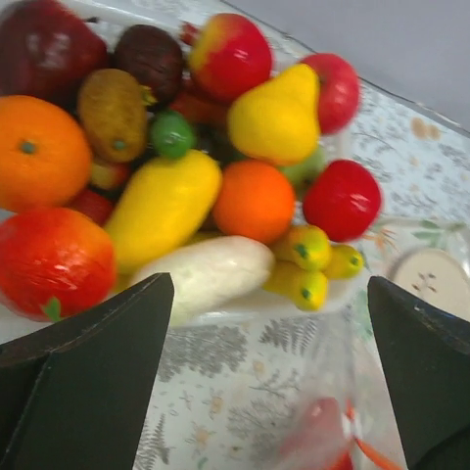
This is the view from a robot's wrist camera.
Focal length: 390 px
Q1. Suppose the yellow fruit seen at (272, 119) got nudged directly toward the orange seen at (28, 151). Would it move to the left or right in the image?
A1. Left

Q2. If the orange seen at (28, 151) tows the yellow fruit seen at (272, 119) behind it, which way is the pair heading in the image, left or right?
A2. Left

